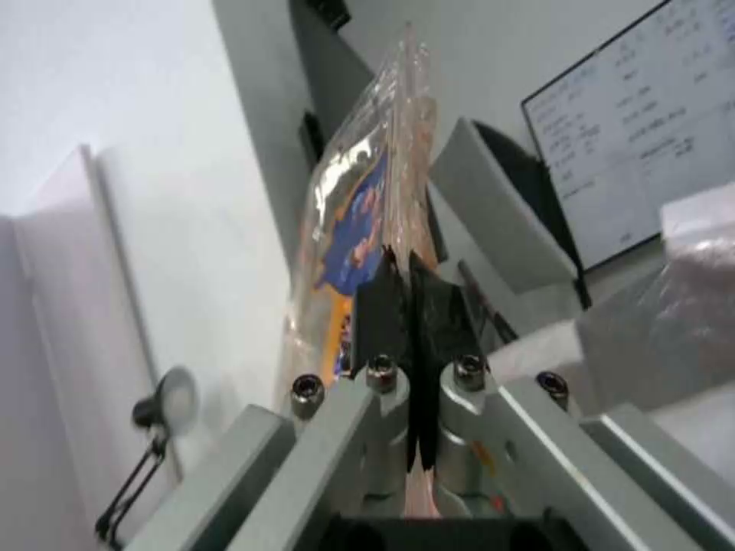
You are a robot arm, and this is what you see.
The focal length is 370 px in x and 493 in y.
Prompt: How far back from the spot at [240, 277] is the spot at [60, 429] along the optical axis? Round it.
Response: 0.2 metres.

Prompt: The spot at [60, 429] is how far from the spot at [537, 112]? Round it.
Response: 2.7 metres.

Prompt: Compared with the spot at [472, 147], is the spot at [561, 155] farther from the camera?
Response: Yes.

